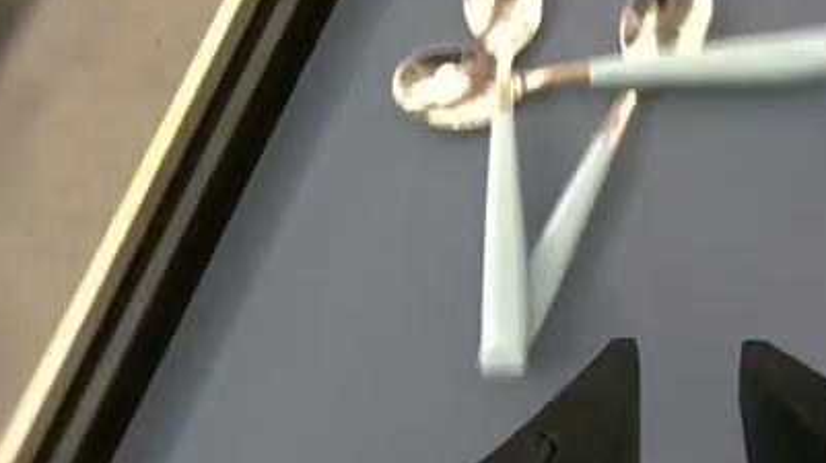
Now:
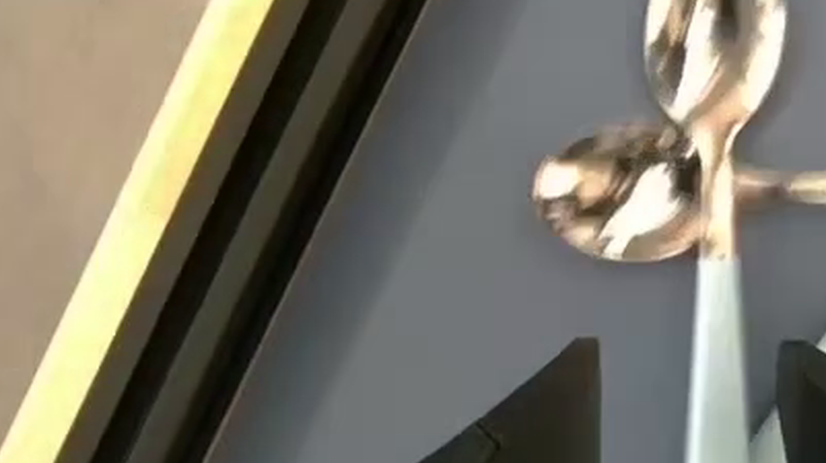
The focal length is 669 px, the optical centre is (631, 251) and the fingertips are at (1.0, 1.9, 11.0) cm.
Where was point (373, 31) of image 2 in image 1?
out of view
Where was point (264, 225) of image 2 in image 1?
[239, 112]
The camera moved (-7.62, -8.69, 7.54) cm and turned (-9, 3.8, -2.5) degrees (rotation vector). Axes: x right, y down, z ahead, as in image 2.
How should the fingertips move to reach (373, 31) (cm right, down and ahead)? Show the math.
Same point in image 1: out of view, so can't triangulate
Depth by eye ≈ 13.8 cm
Right of the camera = (x - centre x) × depth / focal length = (373 - 631) × 13.8 / 669 = -5.3 cm
Down from the camera = (y - centre y) × depth / focal length = (31 - 251) × 13.8 / 669 = -4.5 cm
Offset = (right, down, depth) - fingertips = (-5.3, -4.5, 13.8) - (1.0, 1.9, 11.0) = (-6.3, -6.4, 2.8) cm
Between the fingers? no
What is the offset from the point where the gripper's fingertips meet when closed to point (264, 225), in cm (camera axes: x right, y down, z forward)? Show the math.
Same point in image 1: (239, 112)
Lens distortion: small
Corrected for the turn = (239, 112) rotated by (9, -3.8, 2.5) degrees = (164, -31)
Disparity in y = -31 - 225 = -256 px
Pixels from centre = -31 - 251 = -282 px
Depth = (focal length × move down - pixels from centre × move ahead) / disparity = (669 × (-8.69) - (-282) × 7.54) / (-256) = (-5813.61 - (-2126.28)) / (-256) = -3687.33 / (-256) = 14.4 cm
Right of the camera = (x - centre x) × depth / focal length = (264 - 631) × 14.4 / 669 = -7.9 cm
Down from the camera = (y - centre y) × depth / focal length = (225 - 251) × 14.4 / 669 = -0.6 cm
Offset = (right, down, depth) - fingertips = (-7.9, -0.6, 14.4) - (1.0, 1.9, 11.0) = (-8.9, -2.5, 3.4) cm
Between the fingers? no
